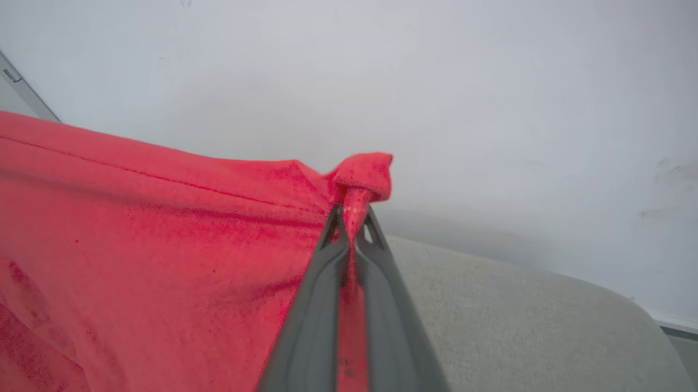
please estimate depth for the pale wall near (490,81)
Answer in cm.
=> 34.6 centimeters
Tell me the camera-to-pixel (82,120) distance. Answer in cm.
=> 66.0 centimeters
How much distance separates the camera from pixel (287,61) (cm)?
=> 39.8 centimeters
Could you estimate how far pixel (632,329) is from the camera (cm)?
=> 28.8 centimeters
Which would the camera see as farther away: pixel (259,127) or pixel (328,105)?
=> pixel (259,127)
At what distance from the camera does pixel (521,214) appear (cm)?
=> 49.3 centimeters
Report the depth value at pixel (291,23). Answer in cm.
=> 35.6 centimeters
